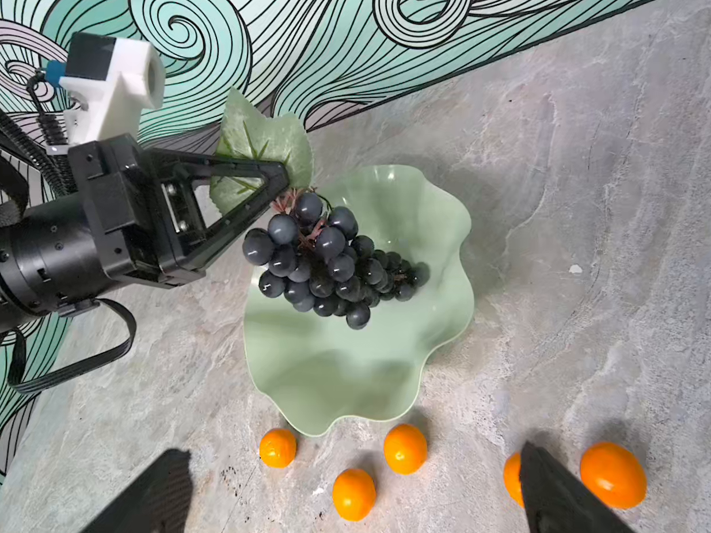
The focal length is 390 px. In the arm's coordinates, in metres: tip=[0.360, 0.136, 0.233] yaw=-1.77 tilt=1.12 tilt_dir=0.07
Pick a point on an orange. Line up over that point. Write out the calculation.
Orange: pixel (612, 474)
Spot straight below the gripper: (513, 502)
Offset right in the picture ≈ 0.061 m
Offset up in the picture ≈ 0.010 m
Picture right, in the arm's axes = (cos(yaw), sin(yaw)) = (cos(-1.77), sin(-1.77)) = (-0.198, -0.980)
Picture up, in the arm's axes = (-sin(yaw), cos(yaw)) = (0.980, -0.198)
Move = offset right × picture right + offset up × picture up = 0.061 × (-0.198, -0.980) + 0.010 × (0.980, -0.198) = (-0.002, -0.062) m
New position = tip + move = (0.360, 0.136) + (-0.002, -0.062) = (0.358, 0.074) m
Length of the move = √((-0.002)² + (-0.062)²) = 0.062 m
Lined up before moving (within 0.02 m)? 0.062 ≥ 0.02, so no
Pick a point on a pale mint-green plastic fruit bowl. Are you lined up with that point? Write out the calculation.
Pale mint-green plastic fruit bowl: pixel (332, 371)
Spot straight below the gripper: (513, 502)
Offset right in the picture ≈ -0.132 m
Offset up in the picture ≈ 0.099 m
Picture right, in the arm's axes = (cos(yaw), sin(yaw)) = (cos(-1.77), sin(-1.77)) = (-0.198, -0.980)
Picture up, in the arm's axes = (-sin(yaw), cos(yaw)) = (0.980, -0.198)
Move = offset right × picture right + offset up × picture up = -0.132 × (-0.198, -0.980) + 0.099 × (0.980, -0.198) = (0.123, 0.110) m
New position = tip + move = (0.360, 0.136) + (0.123, 0.110) = (0.483, 0.246) m
Length of the move = √(0.123² + 0.110²) = 0.165 m
Lined up (within 0.02 m)? 0.165 ≥ 0.02, so no
